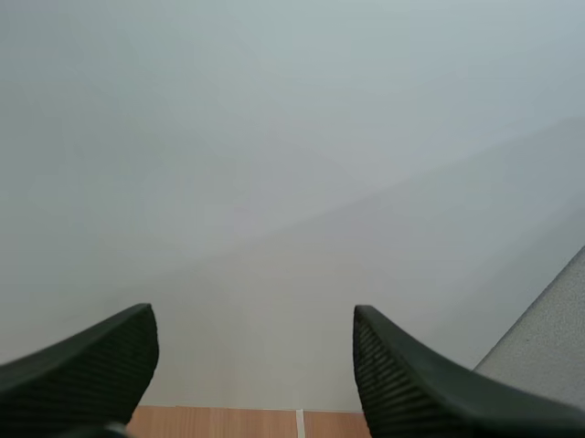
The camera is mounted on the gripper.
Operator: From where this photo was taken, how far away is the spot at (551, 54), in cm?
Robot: 29.9
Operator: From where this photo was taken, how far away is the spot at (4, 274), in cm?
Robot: 36.3
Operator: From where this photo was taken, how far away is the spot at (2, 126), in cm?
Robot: 28.1
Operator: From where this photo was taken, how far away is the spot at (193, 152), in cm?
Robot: 31.0
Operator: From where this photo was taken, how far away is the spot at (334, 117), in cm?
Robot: 30.7
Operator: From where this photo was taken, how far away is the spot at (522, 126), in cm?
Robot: 33.3
